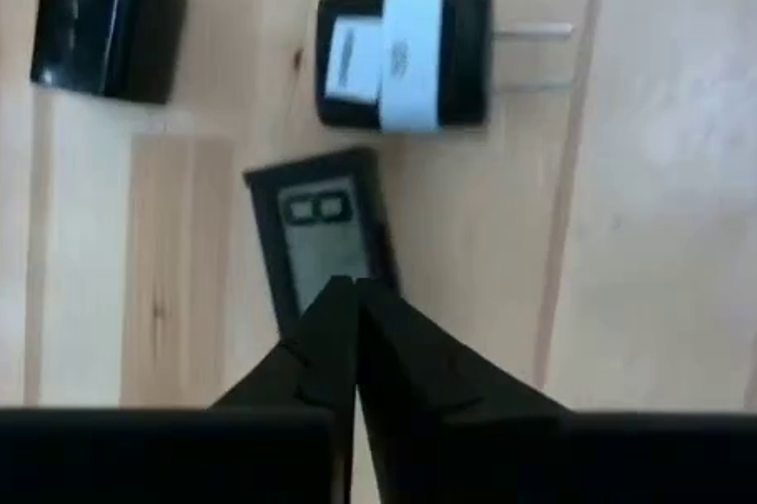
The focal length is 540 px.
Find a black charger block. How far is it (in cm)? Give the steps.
Pixel: (110, 2)
Edge pixels: (38, 15), (178, 36)
Span in pixels = √((178 − 38)² + (36 − 15)²) = 142 px
Actual span ≈ 3.9 cm
Depth = focal length × actual span ÷ span in pixels = 540 × 3.9 ÷ 142 = 14.8 cm
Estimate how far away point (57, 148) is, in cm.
19.0
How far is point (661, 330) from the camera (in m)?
0.13
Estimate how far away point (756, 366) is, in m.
0.13
